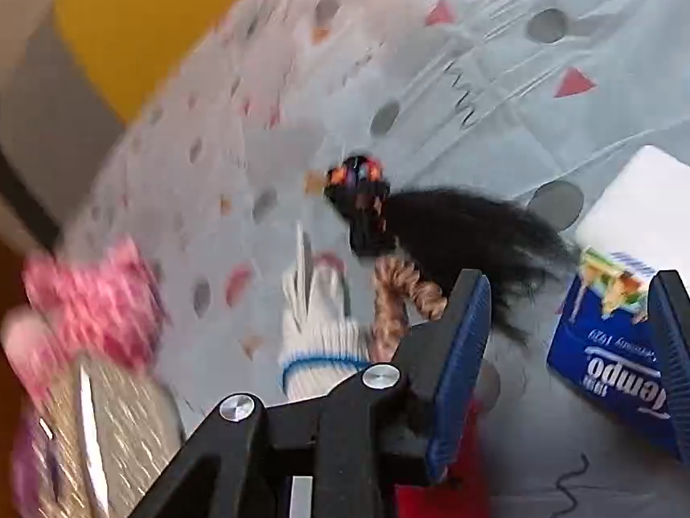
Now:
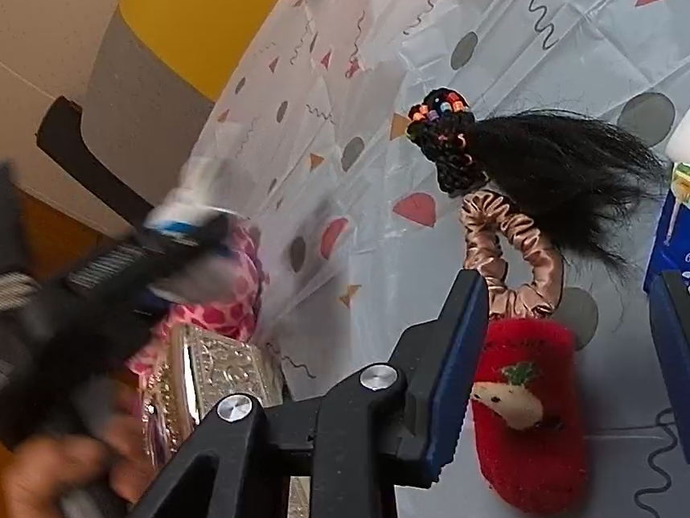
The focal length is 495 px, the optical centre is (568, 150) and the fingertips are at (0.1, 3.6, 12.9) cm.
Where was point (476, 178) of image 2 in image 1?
[387, 245]
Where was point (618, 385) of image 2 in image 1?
[519, 451]
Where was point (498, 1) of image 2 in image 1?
[423, 74]
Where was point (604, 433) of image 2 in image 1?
[506, 495]
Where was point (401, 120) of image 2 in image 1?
[317, 178]
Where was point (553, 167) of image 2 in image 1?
[465, 242]
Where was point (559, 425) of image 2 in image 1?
[461, 486]
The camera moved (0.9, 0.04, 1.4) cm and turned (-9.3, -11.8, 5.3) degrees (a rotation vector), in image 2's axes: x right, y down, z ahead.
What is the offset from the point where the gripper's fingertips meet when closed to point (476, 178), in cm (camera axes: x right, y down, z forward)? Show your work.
Match in image 1: (387, 245)
Lens distortion: too large to triangulate
Depth by eye: about 27.8 cm
Right of the camera = (x - centre x) * depth / focal length = (476 - 568) * 27.8 / 495 = -5.2 cm
Down from the camera = (y - centre y) * depth / focal length = (178 - 150) * 27.8 / 495 = 1.6 cm
Offset = (right, down, depth) - fingertips = (-5.2, 1.6, 27.8) - (0.1, 3.6, 12.9) = (-5.3, -2.0, 14.9) cm
Between the fingers? no
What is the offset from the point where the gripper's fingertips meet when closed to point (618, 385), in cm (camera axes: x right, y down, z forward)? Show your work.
Match in image 1: (519, 451)
Lens distortion: too large to triangulate
Depth by eye: about 18.6 cm
Right of the camera: about 2.0 cm
Down from the camera: about 9.6 cm
Offset = (right, down, depth) - fingertips = (2.0, 9.6, 18.6) - (0.1, 3.6, 12.9) = (1.9, 6.0, 5.7) cm
Between the fingers? no
